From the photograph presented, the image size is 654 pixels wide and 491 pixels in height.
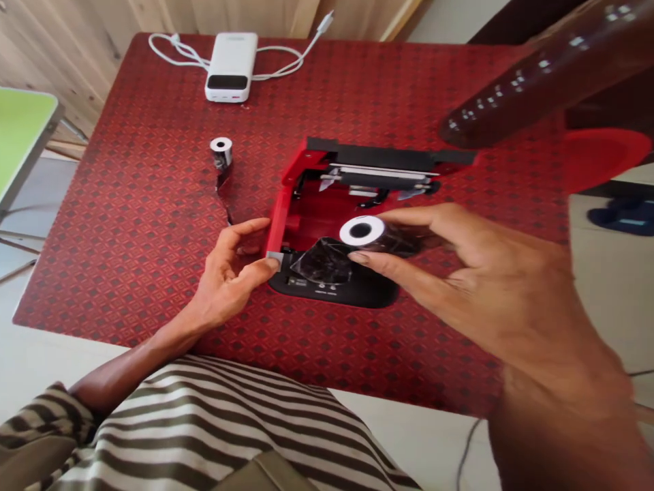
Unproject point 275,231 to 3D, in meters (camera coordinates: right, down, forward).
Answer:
(-0.050, -0.019, 0.234)

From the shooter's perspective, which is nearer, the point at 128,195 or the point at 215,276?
the point at 215,276

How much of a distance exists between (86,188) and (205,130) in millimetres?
233

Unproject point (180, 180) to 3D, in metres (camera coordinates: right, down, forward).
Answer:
(-0.208, -0.136, 0.282)

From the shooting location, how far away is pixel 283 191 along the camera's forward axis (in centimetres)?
24.8

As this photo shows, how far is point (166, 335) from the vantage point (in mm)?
183

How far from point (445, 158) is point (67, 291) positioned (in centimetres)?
45.4

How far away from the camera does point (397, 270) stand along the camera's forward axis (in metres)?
0.20

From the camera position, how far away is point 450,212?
0.600 feet

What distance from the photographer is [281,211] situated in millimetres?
239

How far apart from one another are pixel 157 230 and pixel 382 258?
0.903ft

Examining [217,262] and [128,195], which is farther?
[128,195]

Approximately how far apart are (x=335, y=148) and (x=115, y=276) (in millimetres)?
328

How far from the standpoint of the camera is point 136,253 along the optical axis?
0.24 meters

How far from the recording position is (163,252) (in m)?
0.25

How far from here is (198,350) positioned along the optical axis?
0.26 m

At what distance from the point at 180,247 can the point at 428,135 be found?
446mm

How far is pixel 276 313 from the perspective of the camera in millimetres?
300

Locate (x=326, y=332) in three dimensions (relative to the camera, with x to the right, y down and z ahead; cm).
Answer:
(-0.2, 15.1, 32.2)

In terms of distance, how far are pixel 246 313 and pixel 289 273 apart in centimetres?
12.8
